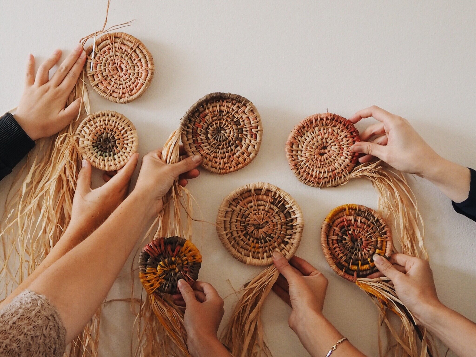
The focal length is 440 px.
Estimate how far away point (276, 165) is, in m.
0.740
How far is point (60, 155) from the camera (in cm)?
71.8
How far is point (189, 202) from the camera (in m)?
0.710
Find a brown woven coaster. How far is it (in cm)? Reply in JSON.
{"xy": [259, 223], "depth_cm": 71.6}
